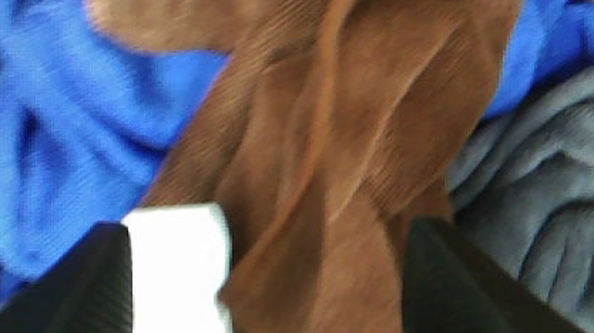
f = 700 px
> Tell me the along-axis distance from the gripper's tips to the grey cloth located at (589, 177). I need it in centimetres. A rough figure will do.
~9 cm
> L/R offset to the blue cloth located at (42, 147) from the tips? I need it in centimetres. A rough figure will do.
7 cm to the left
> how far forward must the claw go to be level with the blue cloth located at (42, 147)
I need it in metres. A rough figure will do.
~0.09 m
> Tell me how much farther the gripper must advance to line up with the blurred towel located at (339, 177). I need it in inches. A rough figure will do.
~2 in
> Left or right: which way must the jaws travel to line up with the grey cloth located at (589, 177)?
Right
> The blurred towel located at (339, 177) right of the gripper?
Yes
